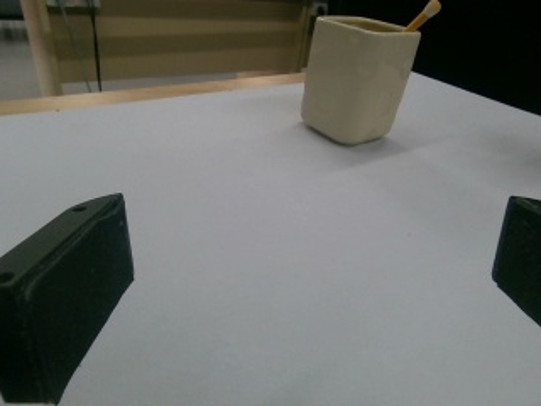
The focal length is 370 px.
What depth would a depth sensor at the camera report for the surface at (95, 247) in millimeters? Return JSON. Answer: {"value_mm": 76}
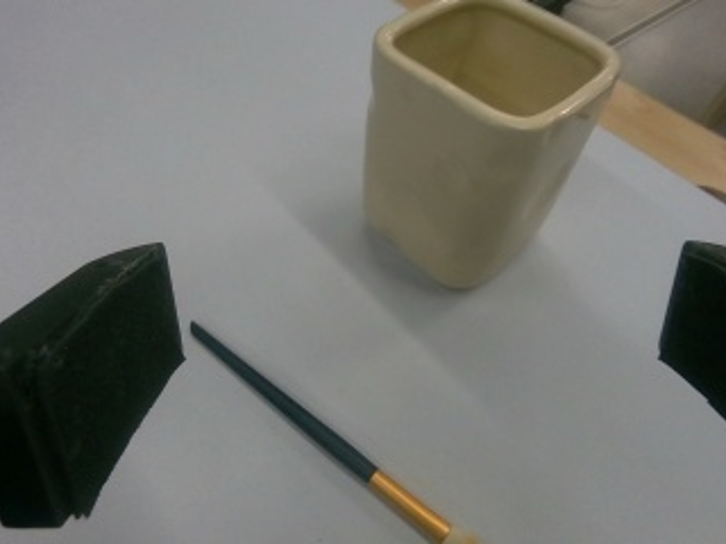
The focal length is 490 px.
What depth would a depth sensor at the camera report for the surface at (57, 207) in millimeters? Return JSON. Answer: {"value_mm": 278}
